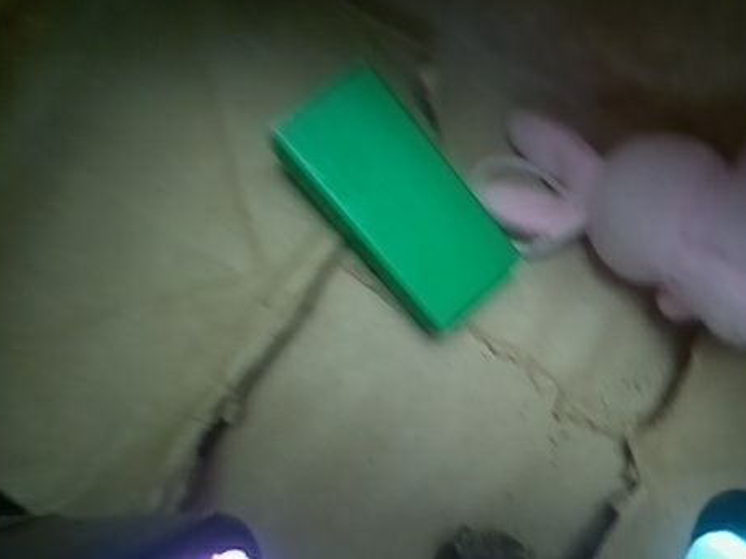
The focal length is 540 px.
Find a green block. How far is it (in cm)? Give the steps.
Position in the image: (351, 145)
Opposite edges: (348, 238), (445, 159)
Apparent size = √((445 − 348)² + (238 − 159)²) = 125 px
True size ≈ 3.2 cm
Distance from the camera = focal length × true size ÷ apparent size = 540 × 3.2 ÷ 125 = 13.8 cm
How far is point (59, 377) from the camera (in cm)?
12.7
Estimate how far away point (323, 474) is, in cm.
14.0
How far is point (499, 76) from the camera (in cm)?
15.0
